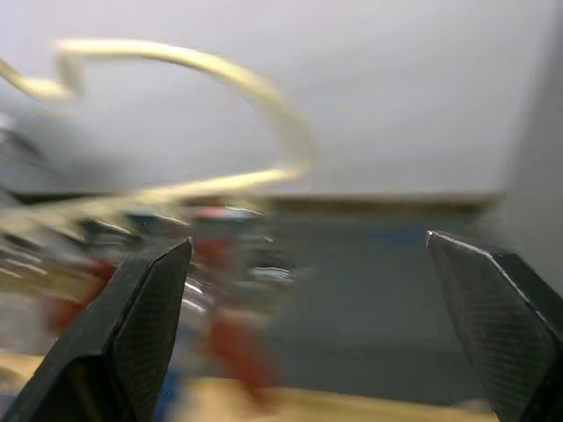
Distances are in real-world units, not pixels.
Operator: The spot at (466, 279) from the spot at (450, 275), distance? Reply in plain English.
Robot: Close to 0.008m.
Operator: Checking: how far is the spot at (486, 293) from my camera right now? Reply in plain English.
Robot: 0.074m.
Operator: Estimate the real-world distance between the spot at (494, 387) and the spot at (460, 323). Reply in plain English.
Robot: Around 0.018m.
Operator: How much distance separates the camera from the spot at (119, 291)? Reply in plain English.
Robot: The spot at (119, 291) sits about 0.068m away.
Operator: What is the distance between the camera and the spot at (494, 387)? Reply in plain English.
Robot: Roughly 0.071m.
